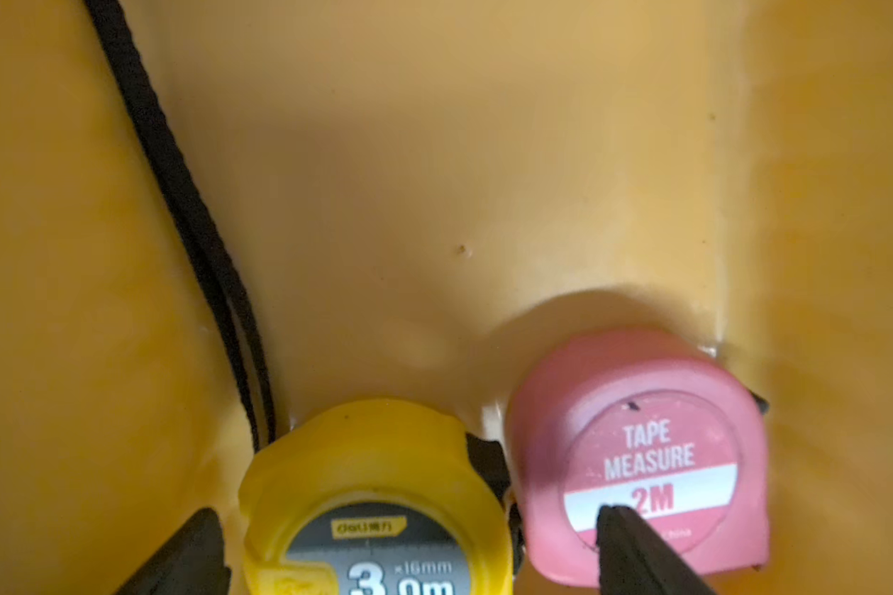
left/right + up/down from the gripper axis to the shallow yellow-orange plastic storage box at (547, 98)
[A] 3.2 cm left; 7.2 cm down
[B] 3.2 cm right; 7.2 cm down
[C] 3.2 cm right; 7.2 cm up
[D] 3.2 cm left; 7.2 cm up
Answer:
C
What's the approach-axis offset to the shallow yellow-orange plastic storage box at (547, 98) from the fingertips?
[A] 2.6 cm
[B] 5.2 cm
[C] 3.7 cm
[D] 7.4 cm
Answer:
B
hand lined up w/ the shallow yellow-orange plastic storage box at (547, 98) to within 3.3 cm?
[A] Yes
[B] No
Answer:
B
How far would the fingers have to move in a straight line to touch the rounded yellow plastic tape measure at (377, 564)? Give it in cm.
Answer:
1.0 cm
